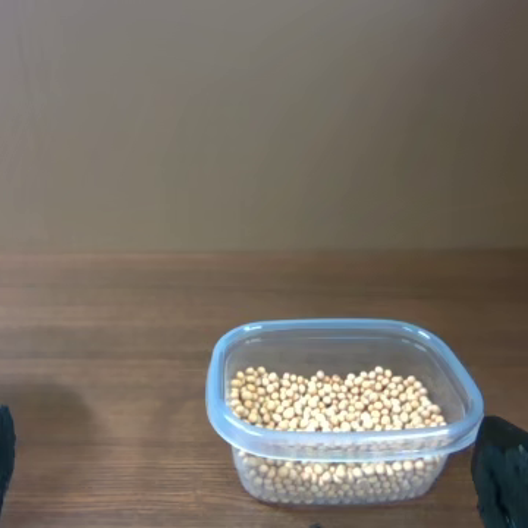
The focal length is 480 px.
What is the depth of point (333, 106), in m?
0.56
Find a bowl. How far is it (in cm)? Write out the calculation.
Location: (302, 468)
Opposite edges: (209, 412), (481, 412)
Apparent size = 481 − 209 = 272 px
True size ≈ 15.1 cm
Depth = focal length × true size ÷ apparent size = 480 × 15.1 ÷ 272 = 26.6 cm
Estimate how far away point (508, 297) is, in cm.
53.2
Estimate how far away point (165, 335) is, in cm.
45.7
